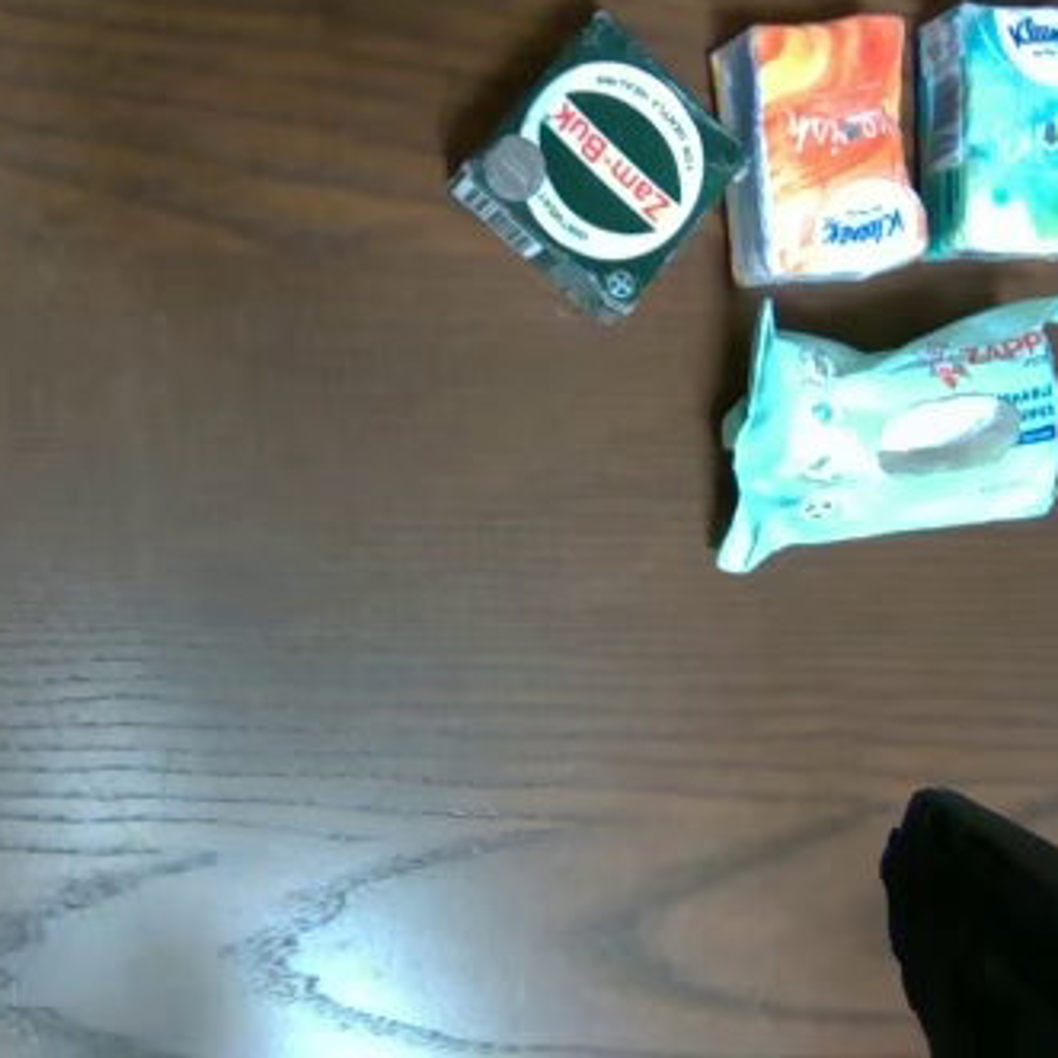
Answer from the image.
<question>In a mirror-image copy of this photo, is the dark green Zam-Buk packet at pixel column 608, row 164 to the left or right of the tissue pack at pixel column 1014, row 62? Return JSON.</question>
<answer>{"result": "right"}</answer>
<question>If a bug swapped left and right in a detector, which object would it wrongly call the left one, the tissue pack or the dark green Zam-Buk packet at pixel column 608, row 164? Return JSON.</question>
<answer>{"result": "the tissue pack"}</answer>
